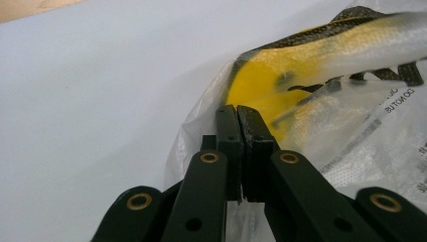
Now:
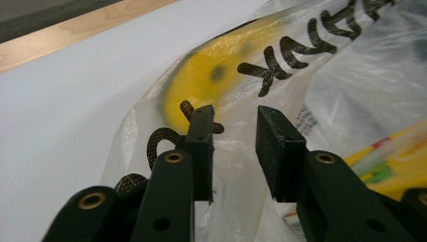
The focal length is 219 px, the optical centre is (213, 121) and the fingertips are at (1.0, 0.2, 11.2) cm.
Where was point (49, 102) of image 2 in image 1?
[95, 62]
